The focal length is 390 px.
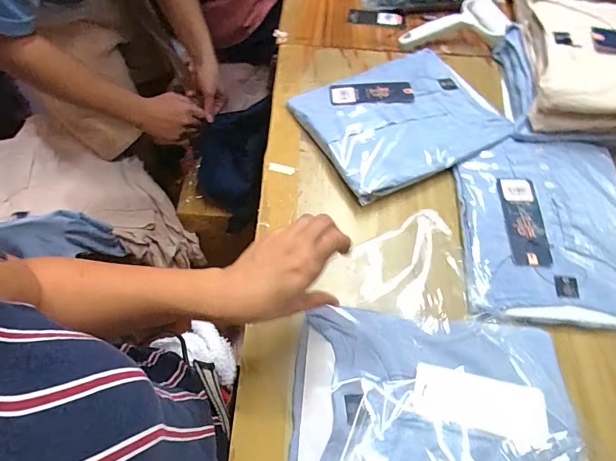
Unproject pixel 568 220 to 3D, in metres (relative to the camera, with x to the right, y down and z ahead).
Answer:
(0.316, -0.012, 0.484)

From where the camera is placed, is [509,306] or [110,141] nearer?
[509,306]

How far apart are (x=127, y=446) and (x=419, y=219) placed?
0.322 metres

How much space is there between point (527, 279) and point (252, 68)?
0.894 metres

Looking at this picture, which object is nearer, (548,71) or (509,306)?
(509,306)

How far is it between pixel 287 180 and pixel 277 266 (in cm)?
22.7

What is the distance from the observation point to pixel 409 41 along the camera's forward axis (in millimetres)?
699

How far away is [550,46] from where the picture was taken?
1.758ft

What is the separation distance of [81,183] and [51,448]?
90.3 cm

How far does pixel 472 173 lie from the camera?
0.526 meters

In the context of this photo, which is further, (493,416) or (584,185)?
(584,185)

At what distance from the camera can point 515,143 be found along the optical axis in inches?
21.31

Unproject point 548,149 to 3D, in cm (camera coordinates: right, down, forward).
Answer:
(31.9, -10.8, 53.0)

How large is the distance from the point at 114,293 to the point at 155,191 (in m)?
0.745

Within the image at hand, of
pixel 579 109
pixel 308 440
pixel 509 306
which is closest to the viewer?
pixel 308 440

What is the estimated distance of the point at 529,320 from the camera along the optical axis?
0.434 meters

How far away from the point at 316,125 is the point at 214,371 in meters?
0.352

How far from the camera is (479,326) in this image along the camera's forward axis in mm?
424

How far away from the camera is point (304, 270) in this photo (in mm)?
319

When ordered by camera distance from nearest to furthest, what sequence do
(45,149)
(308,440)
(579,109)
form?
(308,440) → (579,109) → (45,149)

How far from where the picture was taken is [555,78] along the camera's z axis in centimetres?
50.6

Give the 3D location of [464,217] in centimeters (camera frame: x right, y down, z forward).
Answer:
(19.6, -1.6, 49.7)

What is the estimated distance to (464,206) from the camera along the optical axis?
19.75 inches
